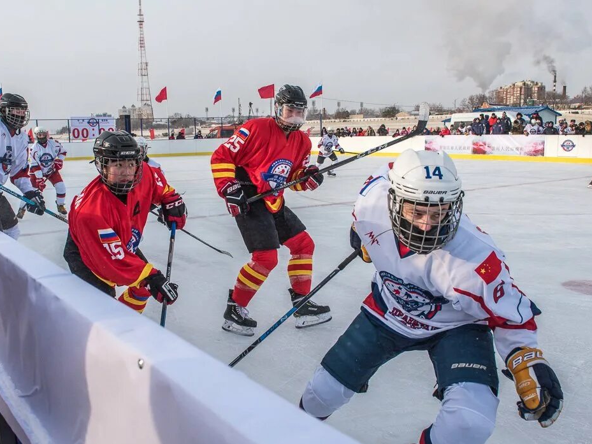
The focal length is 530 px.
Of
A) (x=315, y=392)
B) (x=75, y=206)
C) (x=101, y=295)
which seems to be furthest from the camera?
(x=75, y=206)

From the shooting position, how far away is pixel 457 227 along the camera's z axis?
1562 millimetres

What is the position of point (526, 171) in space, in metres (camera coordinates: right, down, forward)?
(5.22, -1.16, 12.38)

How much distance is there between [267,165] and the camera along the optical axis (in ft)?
10.7

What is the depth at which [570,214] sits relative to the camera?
6.82 metres

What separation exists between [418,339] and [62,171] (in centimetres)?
1370

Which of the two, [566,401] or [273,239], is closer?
[566,401]

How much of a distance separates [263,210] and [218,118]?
22501mm

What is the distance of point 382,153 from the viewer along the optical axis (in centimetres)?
1821

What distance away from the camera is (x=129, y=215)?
234 cm

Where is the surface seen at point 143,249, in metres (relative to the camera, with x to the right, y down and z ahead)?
(-1.48, 0.27, 5.05)

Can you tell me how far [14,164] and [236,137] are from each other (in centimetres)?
236

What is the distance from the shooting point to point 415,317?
5.72 feet

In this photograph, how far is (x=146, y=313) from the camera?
3.28m

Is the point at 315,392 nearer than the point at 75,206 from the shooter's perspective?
Yes

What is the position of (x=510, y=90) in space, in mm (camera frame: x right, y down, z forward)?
(30824, -19054, 78504)

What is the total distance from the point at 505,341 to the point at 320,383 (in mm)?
591

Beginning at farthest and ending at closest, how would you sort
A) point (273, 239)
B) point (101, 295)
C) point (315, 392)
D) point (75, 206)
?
point (273, 239)
point (75, 206)
point (315, 392)
point (101, 295)

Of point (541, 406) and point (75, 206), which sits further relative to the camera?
point (75, 206)

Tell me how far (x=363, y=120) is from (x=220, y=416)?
177 feet

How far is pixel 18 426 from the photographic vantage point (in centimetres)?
165

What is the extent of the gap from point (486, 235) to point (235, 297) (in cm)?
171

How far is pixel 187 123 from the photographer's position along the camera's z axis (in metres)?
25.4
